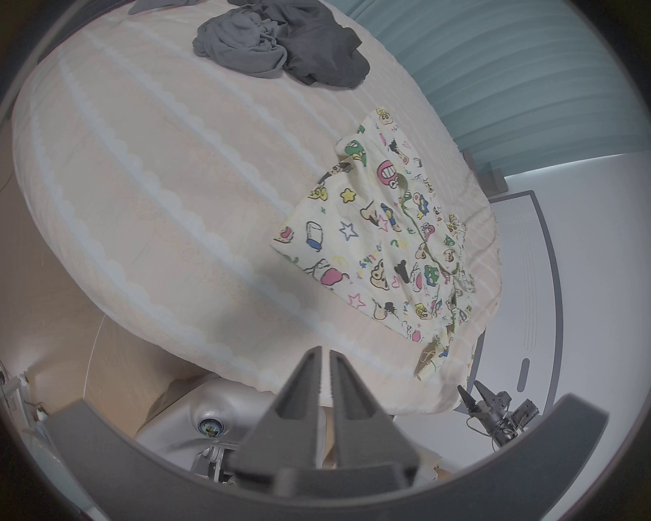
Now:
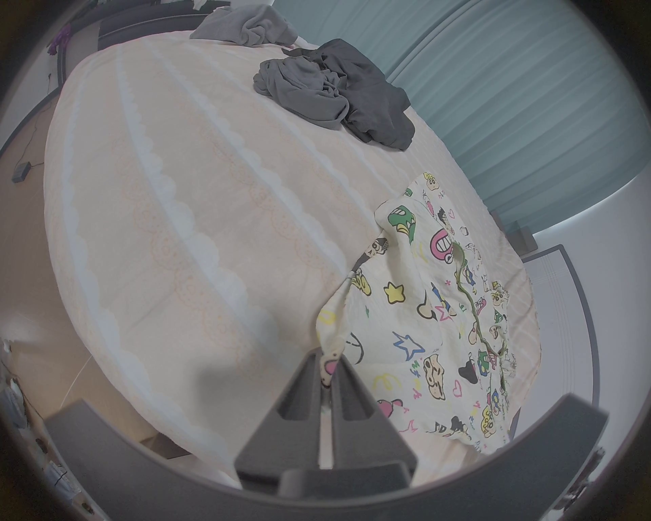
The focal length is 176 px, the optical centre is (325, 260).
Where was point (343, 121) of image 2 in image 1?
[283, 68]
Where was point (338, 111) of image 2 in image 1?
[275, 61]
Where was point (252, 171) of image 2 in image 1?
[197, 134]
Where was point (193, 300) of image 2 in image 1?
[169, 236]
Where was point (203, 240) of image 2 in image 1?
[169, 194]
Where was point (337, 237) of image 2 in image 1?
[272, 176]
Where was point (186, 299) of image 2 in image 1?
[164, 237]
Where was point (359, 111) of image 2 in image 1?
[297, 57]
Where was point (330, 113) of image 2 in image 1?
[266, 65]
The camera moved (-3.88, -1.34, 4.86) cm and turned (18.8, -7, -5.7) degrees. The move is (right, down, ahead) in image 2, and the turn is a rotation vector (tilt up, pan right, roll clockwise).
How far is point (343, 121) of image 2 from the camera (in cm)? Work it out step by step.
Match in image 1: (283, 68)
Lens distortion: too large to triangulate
Depth ≈ 24.1 cm
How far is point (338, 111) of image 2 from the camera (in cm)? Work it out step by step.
Match in image 1: (275, 61)
Lens distortion: too large to triangulate
Depth ≈ 19.8 cm
